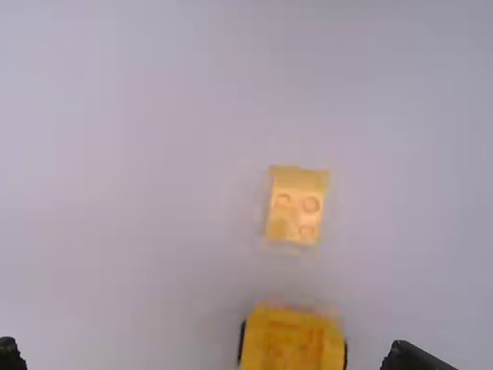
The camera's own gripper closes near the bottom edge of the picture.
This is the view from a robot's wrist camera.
Input: What forward advance puts the fingertips level with the studded yellow block located at (294, 214)?
Output: 5 in.
Input: For the studded yellow block located at (294, 214), what's the left/right correction for the gripper?
Output: Right by 2 in.
